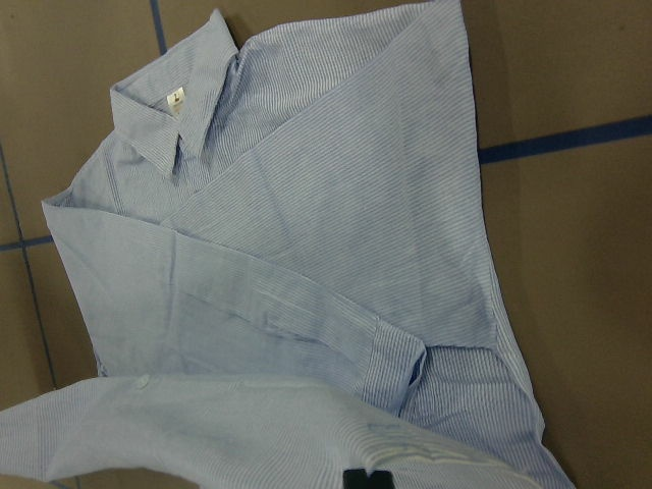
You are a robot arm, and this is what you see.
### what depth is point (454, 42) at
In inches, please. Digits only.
11.3

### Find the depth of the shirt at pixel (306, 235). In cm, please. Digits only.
37.9

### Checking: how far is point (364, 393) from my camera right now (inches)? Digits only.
14.9

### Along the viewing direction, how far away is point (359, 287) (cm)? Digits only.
35.2

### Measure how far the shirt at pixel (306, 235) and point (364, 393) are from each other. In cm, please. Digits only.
13.5

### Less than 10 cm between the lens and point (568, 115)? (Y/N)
N

